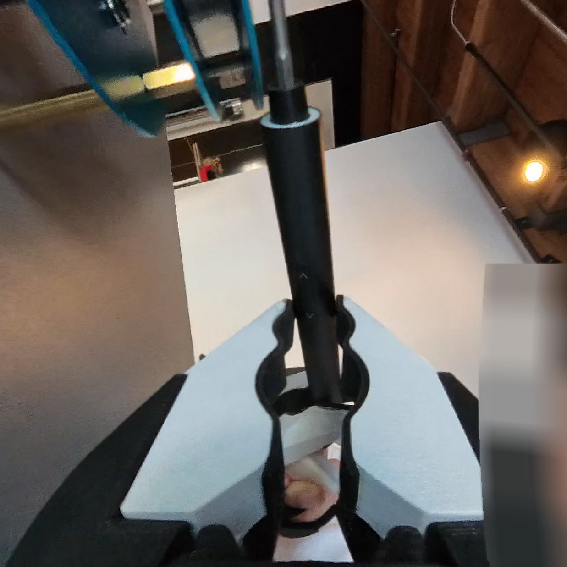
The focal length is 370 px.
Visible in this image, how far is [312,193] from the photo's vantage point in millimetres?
108

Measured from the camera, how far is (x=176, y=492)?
0.064 metres

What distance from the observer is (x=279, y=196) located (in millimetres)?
110

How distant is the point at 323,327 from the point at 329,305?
1.1 centimetres

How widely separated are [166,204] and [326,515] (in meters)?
0.250

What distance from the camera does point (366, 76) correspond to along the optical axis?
5.360m

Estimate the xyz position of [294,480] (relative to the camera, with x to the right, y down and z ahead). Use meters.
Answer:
(0.008, 0.126, 0.219)

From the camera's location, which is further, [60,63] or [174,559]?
[60,63]

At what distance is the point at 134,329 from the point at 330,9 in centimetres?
565.6

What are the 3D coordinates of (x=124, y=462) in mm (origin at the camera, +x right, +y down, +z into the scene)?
(-31, 36, 72)

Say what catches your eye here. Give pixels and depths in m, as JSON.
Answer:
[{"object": "black screwdriver", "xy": [297, 200], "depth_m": 0.109}, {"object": "brass rod", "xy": [35, 111], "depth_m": 0.108}]

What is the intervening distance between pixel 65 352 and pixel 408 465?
102mm

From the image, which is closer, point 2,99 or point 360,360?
point 360,360

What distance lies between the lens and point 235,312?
2587mm

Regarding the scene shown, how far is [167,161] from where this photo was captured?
1.113ft

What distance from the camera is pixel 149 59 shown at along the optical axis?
117 millimetres

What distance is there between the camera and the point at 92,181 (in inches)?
6.94

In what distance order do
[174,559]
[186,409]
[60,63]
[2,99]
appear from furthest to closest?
[60,63], [2,99], [186,409], [174,559]
